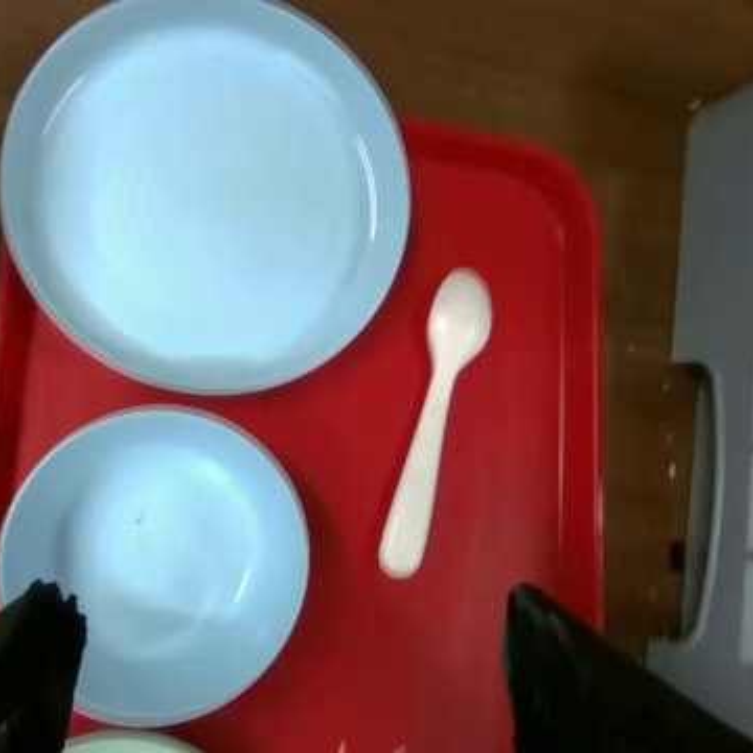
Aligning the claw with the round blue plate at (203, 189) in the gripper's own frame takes 4.3 centimetres to the left and 1.0 centimetres up.
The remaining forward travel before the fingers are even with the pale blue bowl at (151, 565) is 16.6 centimetres.
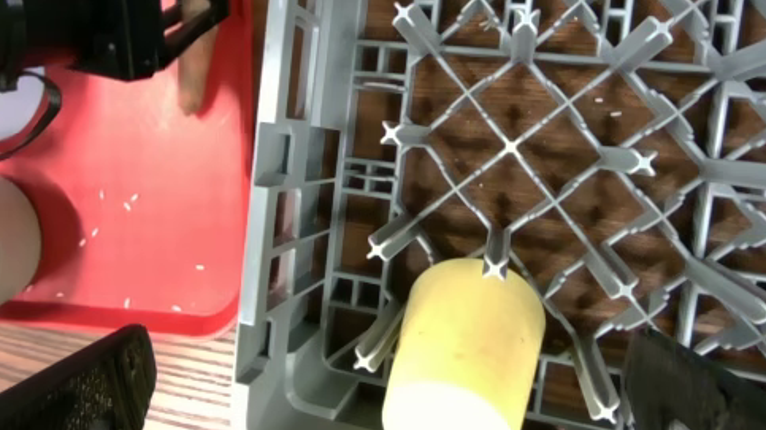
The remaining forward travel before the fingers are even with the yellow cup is 7.9 centimetres.
